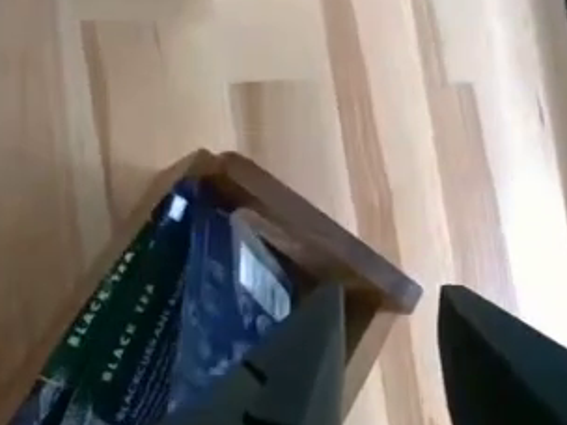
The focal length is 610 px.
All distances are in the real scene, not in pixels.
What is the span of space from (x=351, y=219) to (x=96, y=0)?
0.117 metres

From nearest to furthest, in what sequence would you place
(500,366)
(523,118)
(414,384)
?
(500,366) → (414,384) → (523,118)

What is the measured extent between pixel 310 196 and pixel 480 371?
0.150 metres

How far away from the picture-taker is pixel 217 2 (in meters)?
0.219

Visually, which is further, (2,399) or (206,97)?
(206,97)

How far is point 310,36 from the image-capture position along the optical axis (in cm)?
23.2

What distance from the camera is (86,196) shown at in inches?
7.72

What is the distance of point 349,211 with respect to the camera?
0.233 meters

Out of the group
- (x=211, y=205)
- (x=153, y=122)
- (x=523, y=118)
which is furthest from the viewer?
(x=523, y=118)

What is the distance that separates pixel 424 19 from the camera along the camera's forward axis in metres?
0.254

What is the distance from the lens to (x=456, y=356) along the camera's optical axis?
0.295 feet

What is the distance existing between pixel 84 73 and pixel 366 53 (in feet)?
0.353

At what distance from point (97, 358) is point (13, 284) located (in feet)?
0.224

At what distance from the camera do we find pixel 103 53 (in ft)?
0.661

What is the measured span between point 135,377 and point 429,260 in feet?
0.479

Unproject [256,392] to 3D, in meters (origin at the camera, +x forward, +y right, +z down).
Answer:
(0.067, -0.003, 0.020)

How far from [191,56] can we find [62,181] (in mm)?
61

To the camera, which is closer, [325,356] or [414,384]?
[325,356]

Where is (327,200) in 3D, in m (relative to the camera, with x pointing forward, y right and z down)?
(0.230, 0.017, -0.005)

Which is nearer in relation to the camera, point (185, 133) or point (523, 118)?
point (185, 133)

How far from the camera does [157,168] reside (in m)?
0.206

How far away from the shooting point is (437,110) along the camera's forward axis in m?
0.253

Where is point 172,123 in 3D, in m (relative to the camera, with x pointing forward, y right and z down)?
(0.209, -0.037, -0.030)
